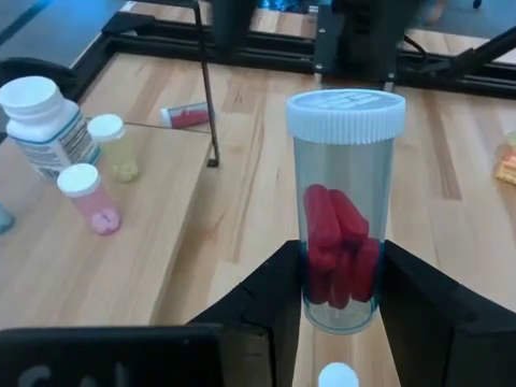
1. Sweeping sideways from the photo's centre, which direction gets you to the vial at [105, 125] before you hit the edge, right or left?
left
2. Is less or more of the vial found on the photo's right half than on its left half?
less
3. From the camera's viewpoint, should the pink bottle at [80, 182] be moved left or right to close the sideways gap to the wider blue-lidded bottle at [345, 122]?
right
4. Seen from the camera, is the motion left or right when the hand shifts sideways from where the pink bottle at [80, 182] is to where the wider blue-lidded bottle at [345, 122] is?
right
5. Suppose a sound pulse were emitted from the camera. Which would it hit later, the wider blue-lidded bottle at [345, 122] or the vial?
the vial
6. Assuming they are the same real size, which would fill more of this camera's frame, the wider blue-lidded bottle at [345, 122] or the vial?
the wider blue-lidded bottle
